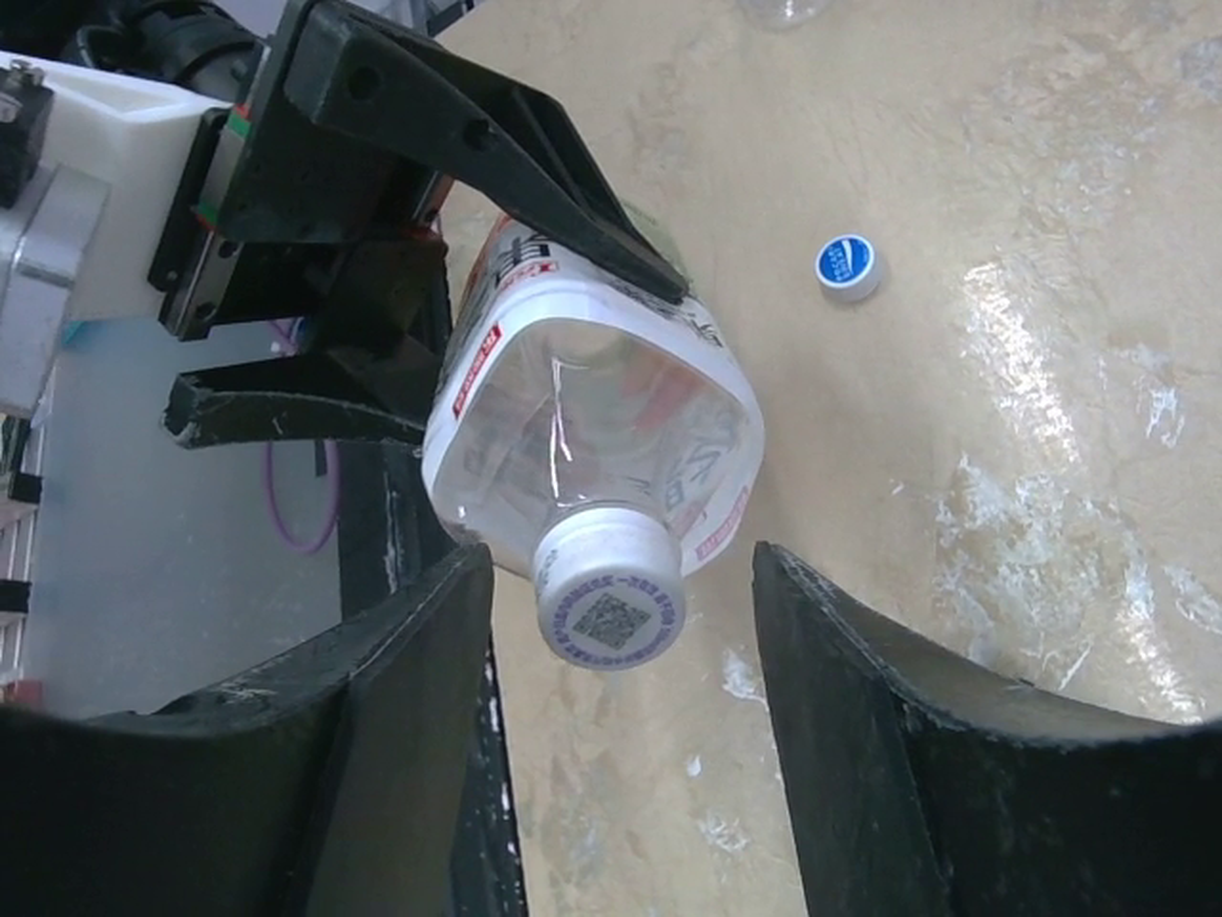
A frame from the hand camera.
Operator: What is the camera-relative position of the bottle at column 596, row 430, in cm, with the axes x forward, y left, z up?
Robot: (16.8, 0.7, 0.9)
